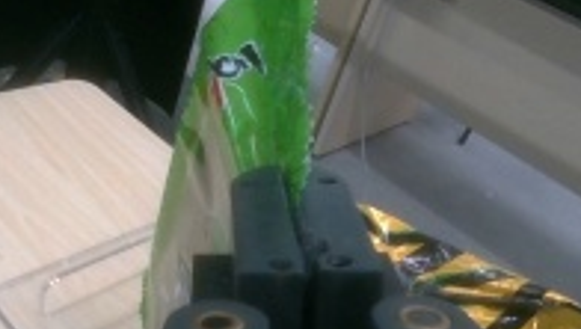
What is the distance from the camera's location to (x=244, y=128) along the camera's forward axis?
0.134m

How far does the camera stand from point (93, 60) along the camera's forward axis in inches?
60.59

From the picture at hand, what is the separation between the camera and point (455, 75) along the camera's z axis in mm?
1636

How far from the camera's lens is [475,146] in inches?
92.54

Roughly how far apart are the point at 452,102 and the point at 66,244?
1.351 metres

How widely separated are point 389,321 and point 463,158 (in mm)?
2249

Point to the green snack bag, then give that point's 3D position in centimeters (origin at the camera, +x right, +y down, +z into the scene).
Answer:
(250, 90), at (-0.9, -1.6, 13.7)

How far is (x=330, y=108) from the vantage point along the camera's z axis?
71.66 inches

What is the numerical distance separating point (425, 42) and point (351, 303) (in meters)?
1.645

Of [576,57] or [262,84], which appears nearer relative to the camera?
[262,84]

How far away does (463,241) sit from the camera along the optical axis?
1838 millimetres

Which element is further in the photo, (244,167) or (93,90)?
(93,90)

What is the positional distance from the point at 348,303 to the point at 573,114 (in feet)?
5.063

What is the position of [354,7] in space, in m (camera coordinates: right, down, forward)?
(0.158, -0.400, 1.679)

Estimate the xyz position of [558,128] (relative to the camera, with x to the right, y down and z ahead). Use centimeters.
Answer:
(59.9, -7.9, 152.0)

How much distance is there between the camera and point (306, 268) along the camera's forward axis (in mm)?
82

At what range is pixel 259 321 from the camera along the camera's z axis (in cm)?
7.0

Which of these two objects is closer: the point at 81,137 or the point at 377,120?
the point at 81,137
